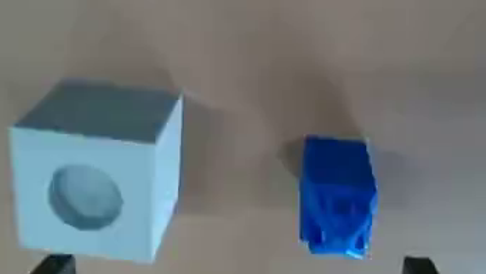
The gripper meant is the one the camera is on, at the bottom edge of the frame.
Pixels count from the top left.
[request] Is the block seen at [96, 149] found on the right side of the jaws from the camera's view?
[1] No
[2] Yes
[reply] [1] No
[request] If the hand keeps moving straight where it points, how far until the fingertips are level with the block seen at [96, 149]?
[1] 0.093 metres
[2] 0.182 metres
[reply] [2] 0.182 metres
